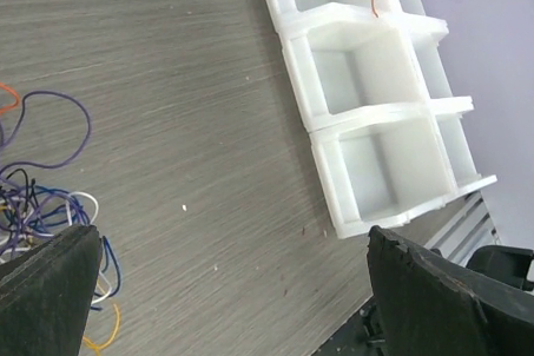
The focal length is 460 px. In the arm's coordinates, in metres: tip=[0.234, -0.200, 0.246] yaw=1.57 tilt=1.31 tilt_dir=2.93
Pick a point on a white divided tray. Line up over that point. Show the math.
White divided tray: pixel (378, 109)
Going straight down, the gripper lands at: (32, 295)
Gap right in the image ≈ 0.308 m
Gap up in the image ≈ 0.209 m
Image right, in the arm's axes = (cos(yaw), sin(yaw)) = (cos(1.57), sin(1.57)) = (0.001, 1.000)
Image up, in the arm's axes = (-sin(yaw), cos(yaw)) = (-1.000, 0.001)
Move = gap right * image right + gap up * image up = 0.308 * (0.001, 1.000) + 0.209 * (-1.000, 0.001) = (-0.209, 0.308) m
New position = tip + move = (0.234, -0.200) + (-0.209, 0.308) = (0.025, 0.108) m
Length of the move = sqrt((-0.209)^2 + 0.308^2) = 0.372 m
Lined up to begin with (within 0.02 m)? 0.372 >= 0.02, so no
